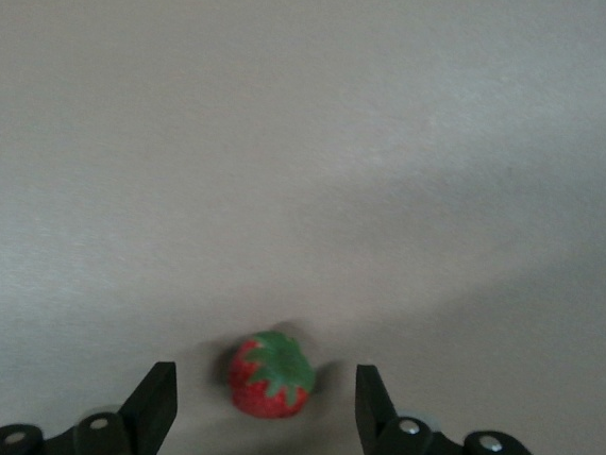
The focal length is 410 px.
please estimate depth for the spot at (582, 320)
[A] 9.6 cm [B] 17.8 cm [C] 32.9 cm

[B]

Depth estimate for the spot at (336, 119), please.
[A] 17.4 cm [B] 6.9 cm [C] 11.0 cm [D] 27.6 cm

[A]

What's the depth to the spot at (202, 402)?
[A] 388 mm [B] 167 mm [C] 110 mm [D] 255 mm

[B]

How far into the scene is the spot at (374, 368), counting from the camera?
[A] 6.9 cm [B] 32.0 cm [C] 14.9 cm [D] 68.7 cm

[C]

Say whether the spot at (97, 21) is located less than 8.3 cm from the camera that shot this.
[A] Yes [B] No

[B]

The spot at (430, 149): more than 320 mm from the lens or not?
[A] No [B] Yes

[A]

